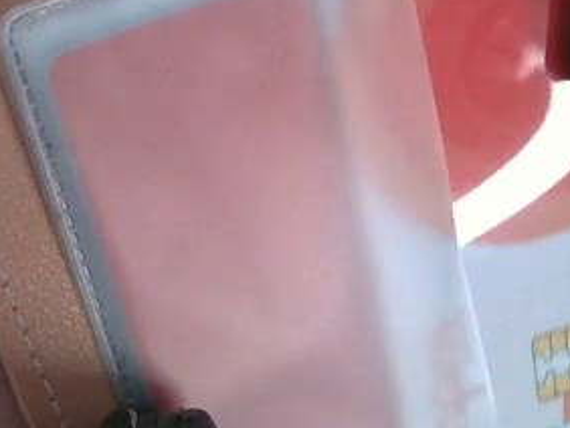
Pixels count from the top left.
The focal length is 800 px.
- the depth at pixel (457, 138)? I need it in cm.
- 11.1 cm
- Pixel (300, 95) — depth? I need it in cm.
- 9.8 cm
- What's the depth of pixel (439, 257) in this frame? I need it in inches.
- 4.5 in
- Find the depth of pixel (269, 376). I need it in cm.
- 10.4 cm
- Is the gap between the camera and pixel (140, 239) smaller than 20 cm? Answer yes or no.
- yes
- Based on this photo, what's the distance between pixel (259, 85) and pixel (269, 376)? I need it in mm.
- 37 mm
